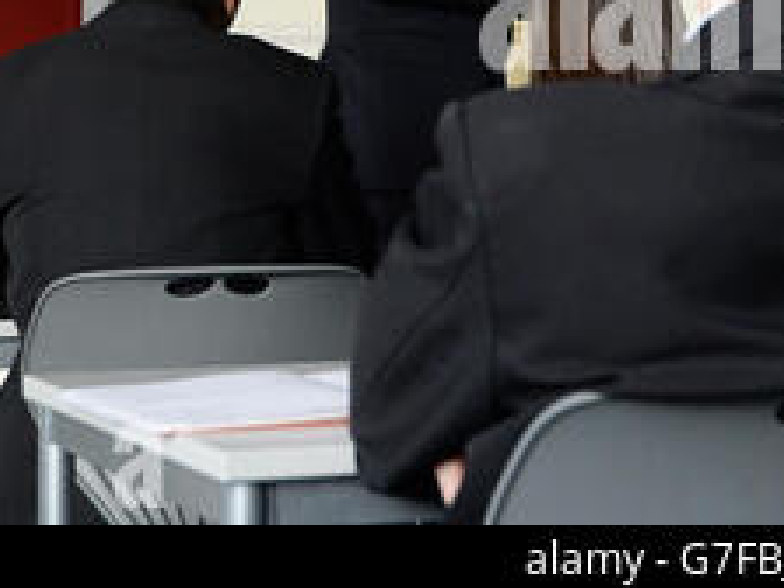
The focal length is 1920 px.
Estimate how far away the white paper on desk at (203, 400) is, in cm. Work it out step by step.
Endpoints: (66, 407), (349, 387)
Actual size ≈ 22.0 cm
Size in pixels = √((349 - 66)² + (407 - 387)²) = 284 px
Distance from the camera = focal length × actual size / size in pixels = 1920 × 22.0 / 284 = 148.7 cm
